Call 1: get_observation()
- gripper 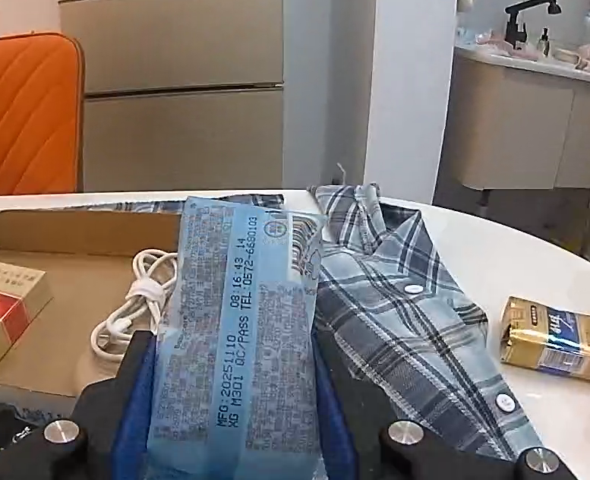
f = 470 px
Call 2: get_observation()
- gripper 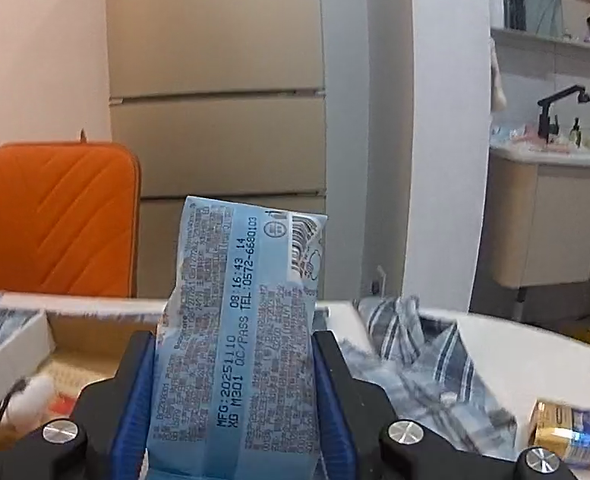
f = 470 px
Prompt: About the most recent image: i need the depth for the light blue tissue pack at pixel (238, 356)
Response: 10.1 cm.

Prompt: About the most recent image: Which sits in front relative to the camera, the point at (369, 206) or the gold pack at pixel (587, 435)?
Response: The gold pack at pixel (587, 435).

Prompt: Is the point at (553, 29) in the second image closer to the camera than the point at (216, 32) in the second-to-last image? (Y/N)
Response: N.

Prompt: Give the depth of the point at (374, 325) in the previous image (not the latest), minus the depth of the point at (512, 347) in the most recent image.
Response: -17.2 cm.

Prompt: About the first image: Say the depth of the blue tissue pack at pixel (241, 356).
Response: 9.9 cm.

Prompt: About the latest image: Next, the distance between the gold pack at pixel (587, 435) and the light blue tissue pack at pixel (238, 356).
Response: 29.6 cm.

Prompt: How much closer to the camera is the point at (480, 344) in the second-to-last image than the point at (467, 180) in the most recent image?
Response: 97.9 cm.

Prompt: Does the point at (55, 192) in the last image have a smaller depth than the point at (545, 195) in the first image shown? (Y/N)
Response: Y.

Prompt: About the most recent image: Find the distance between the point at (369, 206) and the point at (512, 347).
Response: 126.7 cm.

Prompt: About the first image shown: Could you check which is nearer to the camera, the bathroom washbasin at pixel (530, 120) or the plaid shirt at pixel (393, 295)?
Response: The plaid shirt.

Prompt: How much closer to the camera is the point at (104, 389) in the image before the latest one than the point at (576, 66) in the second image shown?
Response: 151.9 cm.

